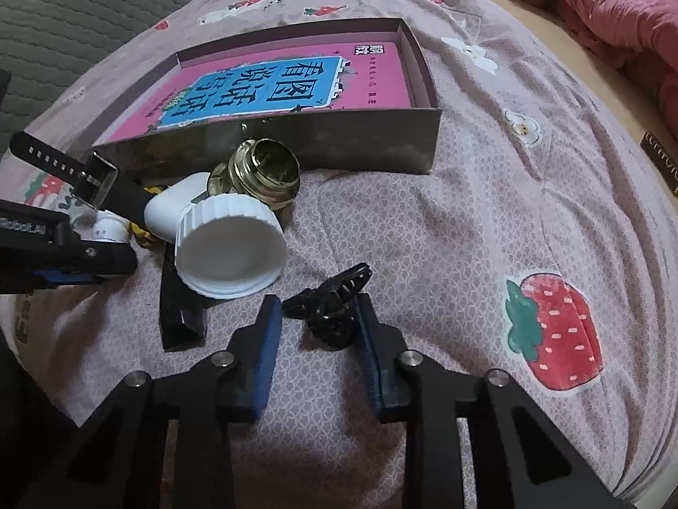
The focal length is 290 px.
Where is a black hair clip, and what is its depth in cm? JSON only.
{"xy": [328, 314], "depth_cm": 11.0}
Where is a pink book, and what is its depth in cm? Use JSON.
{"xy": [274, 90], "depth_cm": 23.0}
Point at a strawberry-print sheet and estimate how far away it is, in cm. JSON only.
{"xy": [488, 228], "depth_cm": 11.8}
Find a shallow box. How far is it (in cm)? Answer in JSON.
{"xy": [321, 142], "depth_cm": 15.1}
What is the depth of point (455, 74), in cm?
22.3
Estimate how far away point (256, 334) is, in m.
0.090
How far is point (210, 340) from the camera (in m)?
0.120
